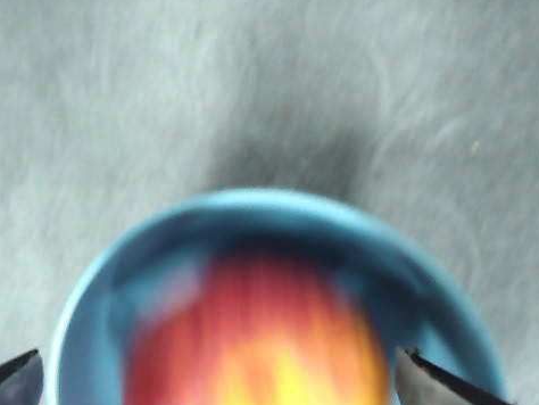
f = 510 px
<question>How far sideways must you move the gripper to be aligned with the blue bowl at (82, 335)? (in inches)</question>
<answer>left 1.6 in</answer>
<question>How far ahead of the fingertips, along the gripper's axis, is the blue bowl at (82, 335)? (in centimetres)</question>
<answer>1.7 cm</answer>
